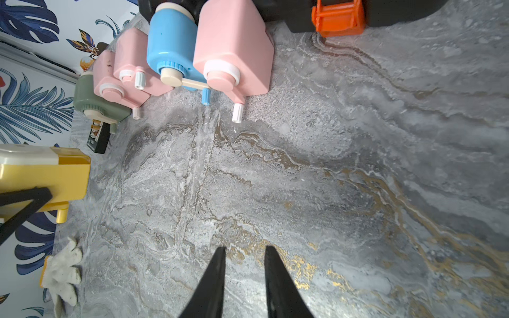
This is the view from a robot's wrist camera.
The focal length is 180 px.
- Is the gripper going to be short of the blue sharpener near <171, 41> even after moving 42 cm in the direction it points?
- no
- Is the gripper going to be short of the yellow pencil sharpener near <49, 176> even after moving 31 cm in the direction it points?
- no
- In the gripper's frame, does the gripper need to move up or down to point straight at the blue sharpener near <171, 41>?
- up
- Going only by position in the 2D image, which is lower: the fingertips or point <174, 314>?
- point <174, 314>
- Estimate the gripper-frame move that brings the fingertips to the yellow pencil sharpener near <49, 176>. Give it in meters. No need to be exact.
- left by 0.26 m; down by 0.04 m; forward by 0.13 m
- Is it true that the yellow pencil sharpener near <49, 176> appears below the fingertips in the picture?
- no
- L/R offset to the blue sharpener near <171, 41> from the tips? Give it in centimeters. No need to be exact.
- left by 9 cm
